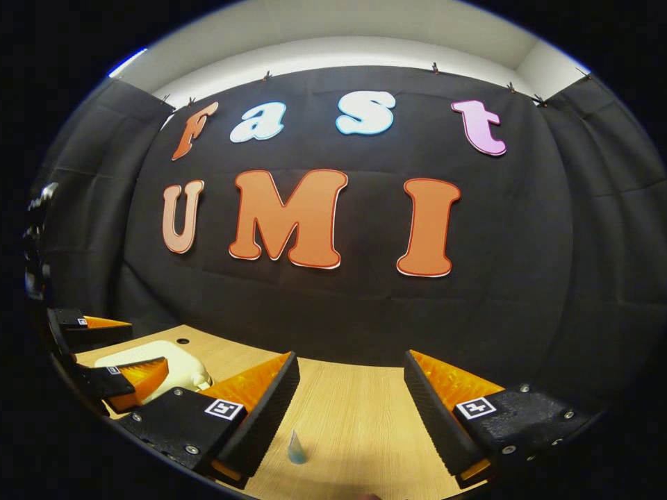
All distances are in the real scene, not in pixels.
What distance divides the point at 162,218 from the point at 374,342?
3.249 ft

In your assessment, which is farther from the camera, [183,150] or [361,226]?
[183,150]

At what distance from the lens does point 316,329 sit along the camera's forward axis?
2.130 ft

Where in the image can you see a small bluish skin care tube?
[297, 447]

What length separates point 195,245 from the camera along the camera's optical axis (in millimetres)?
690

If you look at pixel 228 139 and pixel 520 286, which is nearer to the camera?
pixel 520 286

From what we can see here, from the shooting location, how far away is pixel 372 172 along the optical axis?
1.963ft

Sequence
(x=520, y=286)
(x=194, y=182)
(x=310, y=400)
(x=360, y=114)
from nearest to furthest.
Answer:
(x=310, y=400)
(x=520, y=286)
(x=360, y=114)
(x=194, y=182)

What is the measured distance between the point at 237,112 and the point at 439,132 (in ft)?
2.653

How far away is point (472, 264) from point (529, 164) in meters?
0.498

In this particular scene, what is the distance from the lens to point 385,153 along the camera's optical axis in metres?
0.594

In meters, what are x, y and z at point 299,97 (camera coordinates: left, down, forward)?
(0.149, -0.674, 0.670)

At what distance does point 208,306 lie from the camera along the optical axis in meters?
0.704

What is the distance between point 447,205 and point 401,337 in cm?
46.5

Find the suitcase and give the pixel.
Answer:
(179, 361)

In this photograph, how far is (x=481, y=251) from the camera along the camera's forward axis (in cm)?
54.6

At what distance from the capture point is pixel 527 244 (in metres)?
0.512

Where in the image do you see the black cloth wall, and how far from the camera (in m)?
[353,313], 0.620 m

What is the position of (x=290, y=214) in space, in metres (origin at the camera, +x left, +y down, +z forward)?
(0.123, -0.114, 0.627)

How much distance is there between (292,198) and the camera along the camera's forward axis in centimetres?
62.8
